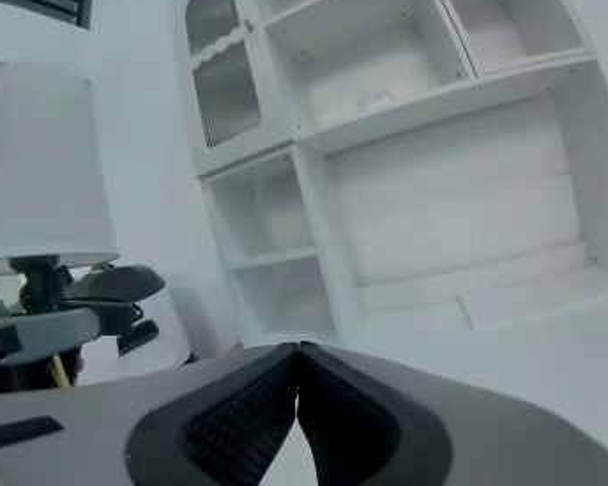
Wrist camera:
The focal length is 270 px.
<question>Let me know the depth of the spot at pixel x=96, y=103. Round it.</question>
<answer>50 inches</answer>
<question>Let me know the depth of the spot at pixel x=273, y=168. Round it.</question>
<answer>28 inches</answer>
<question>Let me know the depth of the spot at pixel x=476, y=99. Round it.</question>
<answer>20 inches</answer>
<question>Let me know the depth of the spot at pixel x=237, y=147. Round it.</question>
<answer>24 inches</answer>
<question>Let me know the depth of the spot at pixel x=541, y=251. Round it.</question>
<answer>24 inches</answer>
<question>Let me know the depth of the spot at pixel x=260, y=52. Round it.</question>
<answer>21 inches</answer>
<question>the depth at the spot at pixel x=490, y=313? Round it.</question>
<answer>21 inches</answer>
